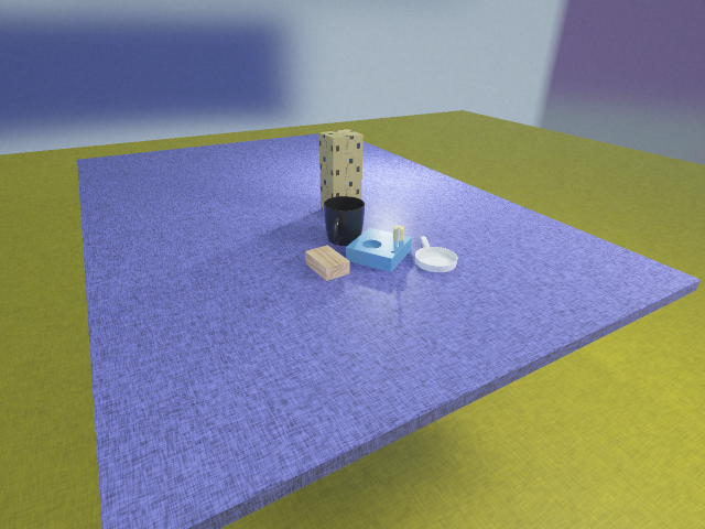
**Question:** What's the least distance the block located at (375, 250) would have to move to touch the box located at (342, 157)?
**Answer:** 16 cm

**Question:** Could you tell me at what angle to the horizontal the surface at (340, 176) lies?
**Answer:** 90 deg

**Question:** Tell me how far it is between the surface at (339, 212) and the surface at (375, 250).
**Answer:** 12 cm

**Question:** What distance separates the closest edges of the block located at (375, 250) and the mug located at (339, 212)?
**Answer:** 1 cm

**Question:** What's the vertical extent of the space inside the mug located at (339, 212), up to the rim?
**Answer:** 9 cm

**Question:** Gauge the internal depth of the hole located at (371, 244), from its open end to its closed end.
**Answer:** 1 cm

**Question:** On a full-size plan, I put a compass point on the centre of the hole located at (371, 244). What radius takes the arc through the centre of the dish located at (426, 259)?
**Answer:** 14 cm

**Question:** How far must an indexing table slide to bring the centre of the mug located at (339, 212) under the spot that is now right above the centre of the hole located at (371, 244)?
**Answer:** 11 cm

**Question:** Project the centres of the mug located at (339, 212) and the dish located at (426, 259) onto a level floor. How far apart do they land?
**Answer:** 23 cm

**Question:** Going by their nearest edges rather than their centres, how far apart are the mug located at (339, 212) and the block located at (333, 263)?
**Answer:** 2 cm

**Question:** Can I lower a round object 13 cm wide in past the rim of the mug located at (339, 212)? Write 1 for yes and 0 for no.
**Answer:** 0

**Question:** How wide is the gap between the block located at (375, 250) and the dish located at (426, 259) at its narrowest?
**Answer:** 2 cm

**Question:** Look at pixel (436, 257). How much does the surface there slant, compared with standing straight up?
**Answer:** 88 deg

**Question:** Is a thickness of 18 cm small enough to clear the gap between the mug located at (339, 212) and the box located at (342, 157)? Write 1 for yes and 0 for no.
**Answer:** 0

